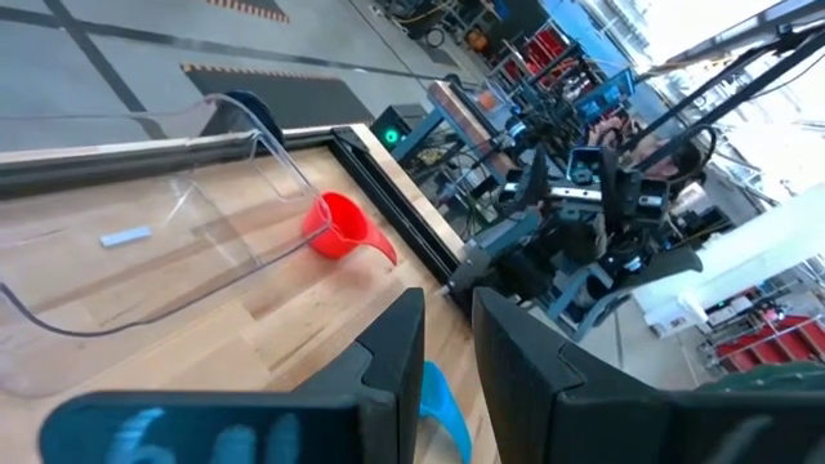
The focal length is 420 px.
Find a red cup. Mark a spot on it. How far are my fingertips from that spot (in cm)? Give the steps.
Where the fingertips would meet: pixel (454, 308), depth ≈ 11.0 cm
Red cup: pixel (353, 231), depth ≈ 55.5 cm
Forward = object depth - fingertip depth = 55.5 - 11.0 = 44.5 cm
Right of the fingertips ≈ -9.2 cm
Down from the fingertips ≈ -2.5 cm
Total distance = √(forward² + right² + down²) = √(44.5² + (-9.2)² + (-2.5)²) = 45.5 cm
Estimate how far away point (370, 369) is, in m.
0.064
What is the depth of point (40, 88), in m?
1.403
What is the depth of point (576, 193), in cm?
48.1
